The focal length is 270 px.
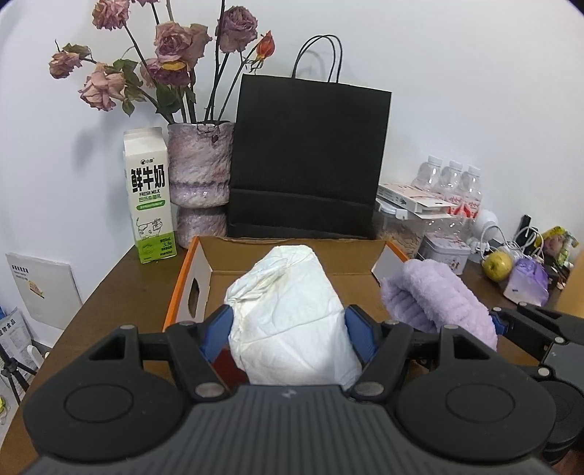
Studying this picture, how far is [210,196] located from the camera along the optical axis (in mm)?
450

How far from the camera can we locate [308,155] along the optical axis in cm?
43.8

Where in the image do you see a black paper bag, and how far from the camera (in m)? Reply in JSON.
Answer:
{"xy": [308, 153], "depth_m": 0.436}

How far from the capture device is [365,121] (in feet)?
1.318

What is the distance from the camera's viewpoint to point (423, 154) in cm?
54.2

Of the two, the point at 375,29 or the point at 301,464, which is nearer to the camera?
the point at 301,464

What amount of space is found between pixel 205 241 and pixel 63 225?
21.96 inches

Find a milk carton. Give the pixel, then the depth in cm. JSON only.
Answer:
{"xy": [148, 197], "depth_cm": 40.7}

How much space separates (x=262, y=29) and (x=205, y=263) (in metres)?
0.466

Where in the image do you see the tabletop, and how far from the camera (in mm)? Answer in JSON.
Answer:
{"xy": [109, 292], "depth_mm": 360}

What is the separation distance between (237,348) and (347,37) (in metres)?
0.577

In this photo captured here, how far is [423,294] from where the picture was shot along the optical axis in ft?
0.508

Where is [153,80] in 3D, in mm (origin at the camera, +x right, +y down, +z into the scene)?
(-231, -274, 357)

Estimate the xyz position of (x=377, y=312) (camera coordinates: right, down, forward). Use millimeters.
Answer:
(132, 105, 389)

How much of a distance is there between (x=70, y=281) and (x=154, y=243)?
21.17 inches

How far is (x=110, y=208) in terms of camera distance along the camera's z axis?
1.894 feet

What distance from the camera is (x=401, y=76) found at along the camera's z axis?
0.464 meters

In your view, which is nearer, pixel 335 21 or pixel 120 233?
pixel 335 21

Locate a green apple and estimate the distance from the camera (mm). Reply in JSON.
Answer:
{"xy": [498, 265], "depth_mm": 472}

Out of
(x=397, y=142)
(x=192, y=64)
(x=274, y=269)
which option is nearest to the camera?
(x=274, y=269)

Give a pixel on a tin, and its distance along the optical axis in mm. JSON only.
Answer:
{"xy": [444, 252], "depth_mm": 491}

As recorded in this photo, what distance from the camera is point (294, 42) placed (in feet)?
1.432
